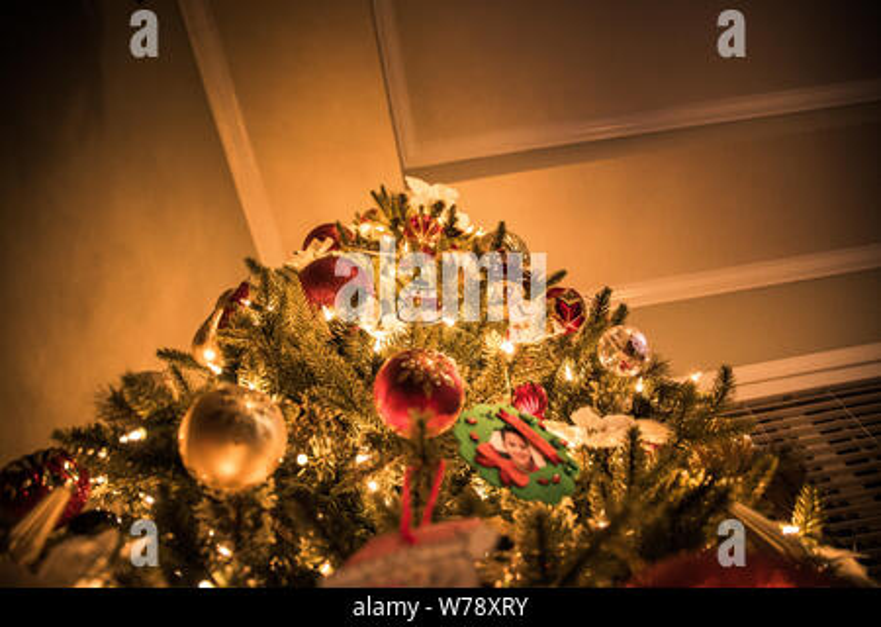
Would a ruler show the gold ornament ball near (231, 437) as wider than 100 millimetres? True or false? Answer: false
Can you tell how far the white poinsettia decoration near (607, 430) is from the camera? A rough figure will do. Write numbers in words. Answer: five hundred ninety-nine millimetres
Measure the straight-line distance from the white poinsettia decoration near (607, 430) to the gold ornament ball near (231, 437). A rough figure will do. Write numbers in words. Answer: three hundred fifty-eight millimetres
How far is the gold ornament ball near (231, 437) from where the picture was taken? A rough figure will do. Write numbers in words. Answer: four hundred sixty-two millimetres
